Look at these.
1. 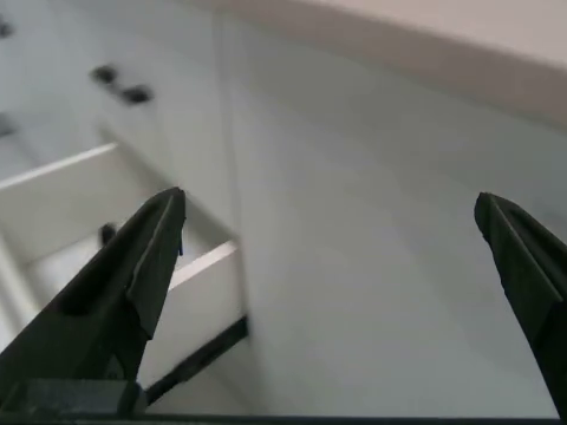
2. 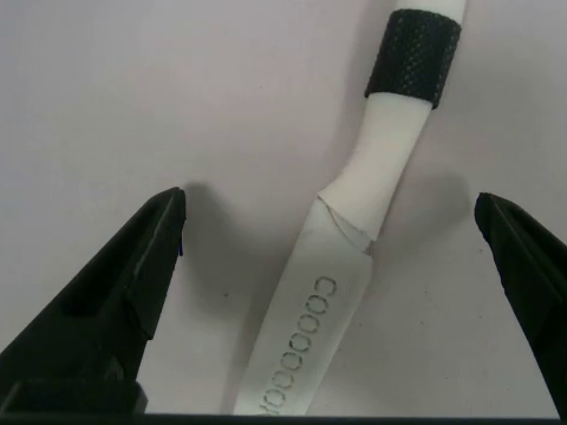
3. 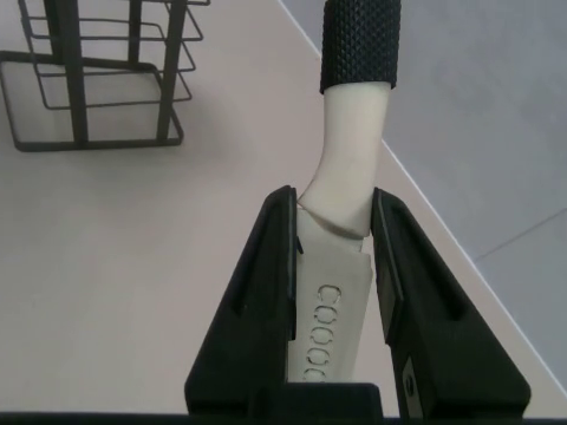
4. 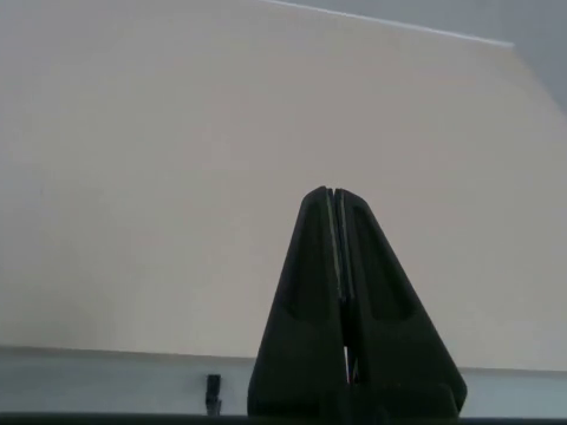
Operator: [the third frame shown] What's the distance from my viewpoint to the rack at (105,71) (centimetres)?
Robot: 45.0 cm
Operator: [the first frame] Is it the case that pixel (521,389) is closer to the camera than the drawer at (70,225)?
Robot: yes
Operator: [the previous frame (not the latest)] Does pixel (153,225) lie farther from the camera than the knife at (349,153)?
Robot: yes
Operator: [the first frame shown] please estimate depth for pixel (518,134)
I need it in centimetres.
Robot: 16.2 cm
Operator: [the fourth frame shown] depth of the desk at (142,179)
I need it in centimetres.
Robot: 34.1 cm
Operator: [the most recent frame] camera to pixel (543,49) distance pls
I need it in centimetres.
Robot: 65.5 cm
